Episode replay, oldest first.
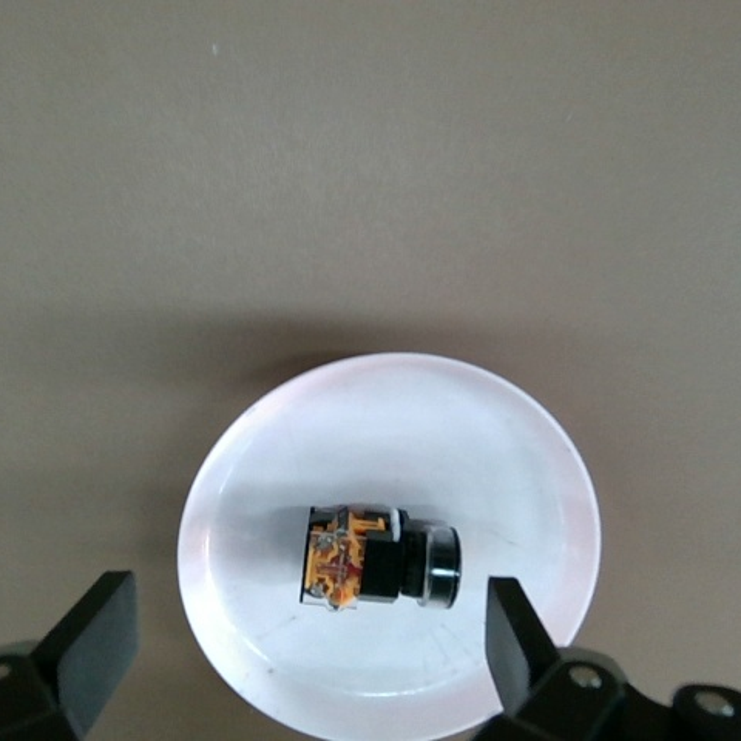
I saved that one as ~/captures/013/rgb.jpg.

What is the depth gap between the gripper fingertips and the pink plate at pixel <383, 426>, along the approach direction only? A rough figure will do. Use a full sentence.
Only counting the approach direction, the pink plate at pixel <383, 426> is forward of the fingertip plane by 10 cm.
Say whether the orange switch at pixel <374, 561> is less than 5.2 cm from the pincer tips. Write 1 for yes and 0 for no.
0
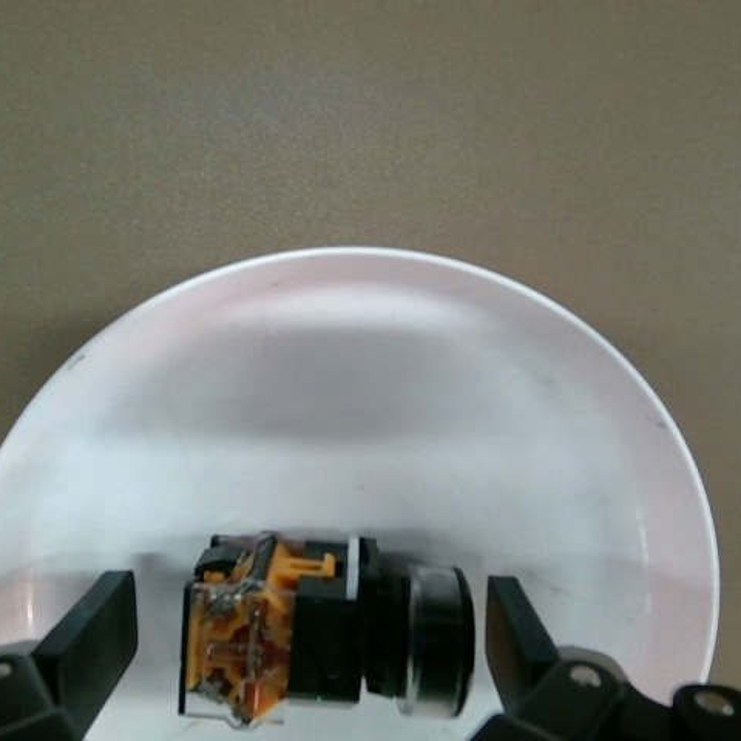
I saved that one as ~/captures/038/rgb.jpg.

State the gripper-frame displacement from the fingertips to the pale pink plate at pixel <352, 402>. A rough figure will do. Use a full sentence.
The end effector reaches the pale pink plate at pixel <352, 402> with its fingertips after moving 1 cm right, 5 cm up and 0 cm back.
